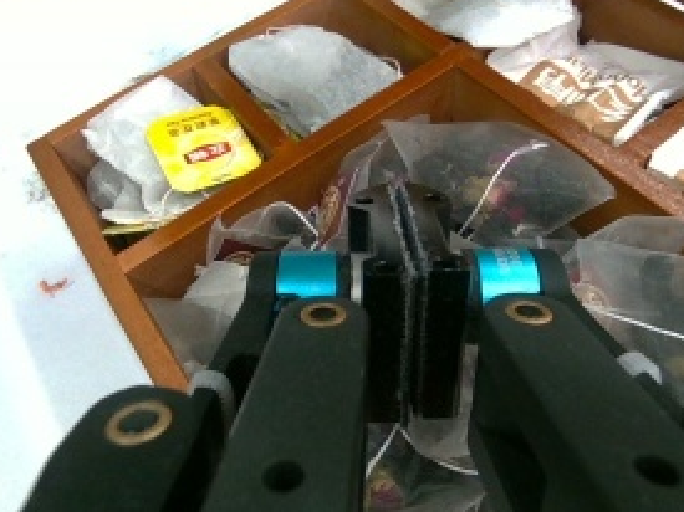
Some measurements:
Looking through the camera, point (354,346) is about 7.1 cm away.
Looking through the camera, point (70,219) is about 16.0 cm away.
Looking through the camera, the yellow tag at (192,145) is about 16.7 cm away.
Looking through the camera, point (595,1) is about 18.5 cm away.
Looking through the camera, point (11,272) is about 21.7 cm away.
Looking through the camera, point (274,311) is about 9.1 cm away.
